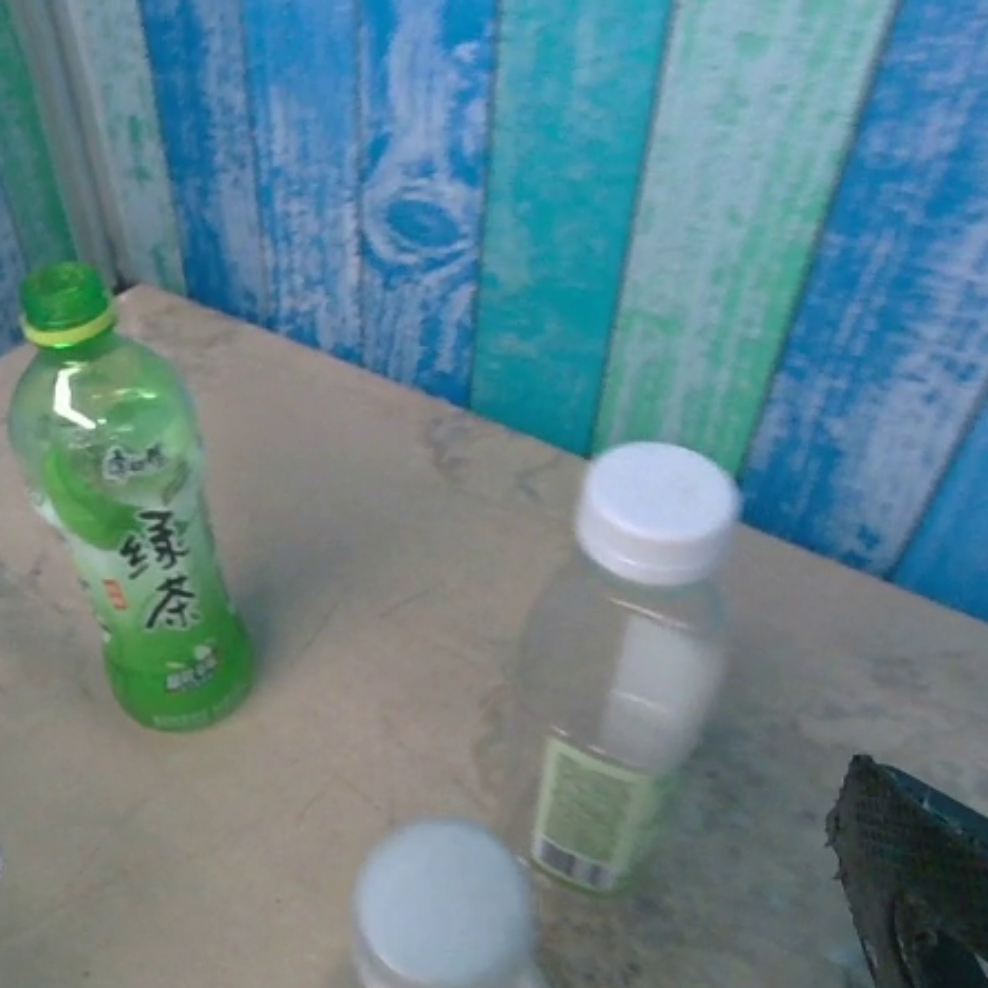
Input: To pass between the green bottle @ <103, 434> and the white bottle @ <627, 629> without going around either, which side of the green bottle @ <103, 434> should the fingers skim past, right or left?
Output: Right
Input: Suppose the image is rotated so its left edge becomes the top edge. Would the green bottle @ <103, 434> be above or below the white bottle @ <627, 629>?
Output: Above
